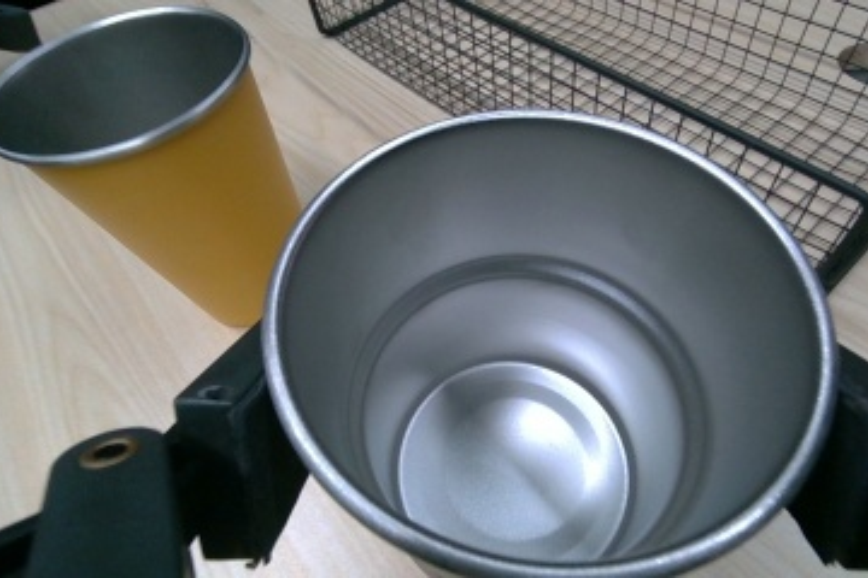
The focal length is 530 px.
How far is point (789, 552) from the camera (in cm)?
17.4
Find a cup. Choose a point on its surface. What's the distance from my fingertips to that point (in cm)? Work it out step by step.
Where the fingertips would meet: at (515, 319), depth ≈ 11.2 cm
Cup: at (543, 350), depth ≈ 12.5 cm
Ahead = object depth − fingertip depth = 12.5 − 11.2 = 1.3 cm
Right of the fingertips ≈ 0.8 cm
Down from the fingertips ≈ 0.8 cm
Distance = √(ahead² + right² + down²) = √(1.3² + 0.8² + 0.8²) = 1.7 cm
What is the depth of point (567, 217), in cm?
10.0
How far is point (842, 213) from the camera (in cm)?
25.3
